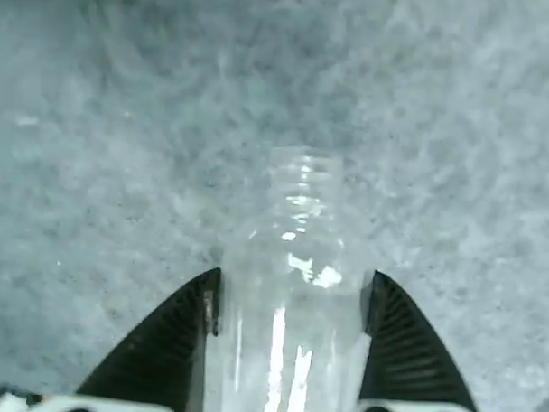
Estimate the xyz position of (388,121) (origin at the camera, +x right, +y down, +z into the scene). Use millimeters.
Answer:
(37, -28, 133)

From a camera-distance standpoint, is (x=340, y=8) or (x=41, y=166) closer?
(x=340, y=8)

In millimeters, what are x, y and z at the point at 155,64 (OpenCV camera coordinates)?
(-38, -45, 130)

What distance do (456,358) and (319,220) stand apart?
94 millimetres

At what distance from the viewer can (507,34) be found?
0.120 metres

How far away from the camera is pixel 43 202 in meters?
0.155

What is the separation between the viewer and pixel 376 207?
0.146 metres

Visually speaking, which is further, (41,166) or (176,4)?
(41,166)

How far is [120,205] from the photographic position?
0.153 metres

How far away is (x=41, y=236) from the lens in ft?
0.531

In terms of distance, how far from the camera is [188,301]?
0.360ft

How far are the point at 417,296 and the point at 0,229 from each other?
0.545ft

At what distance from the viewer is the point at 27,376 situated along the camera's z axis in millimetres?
193

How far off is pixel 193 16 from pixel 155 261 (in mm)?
91

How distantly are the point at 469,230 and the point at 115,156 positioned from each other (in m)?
0.130

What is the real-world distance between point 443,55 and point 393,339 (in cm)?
8.5

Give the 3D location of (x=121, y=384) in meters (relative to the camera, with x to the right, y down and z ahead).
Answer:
(-0.030, 0.035, 0.082)

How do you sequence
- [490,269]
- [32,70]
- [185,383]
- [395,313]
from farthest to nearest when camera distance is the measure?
[490,269] > [32,70] > [395,313] > [185,383]

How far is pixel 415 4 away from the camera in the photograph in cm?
11.8

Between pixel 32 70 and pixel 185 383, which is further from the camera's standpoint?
pixel 32 70

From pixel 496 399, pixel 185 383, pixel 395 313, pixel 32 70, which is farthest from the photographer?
pixel 496 399

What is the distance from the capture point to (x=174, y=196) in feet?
0.492

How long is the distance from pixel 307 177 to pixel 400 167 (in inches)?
1.26
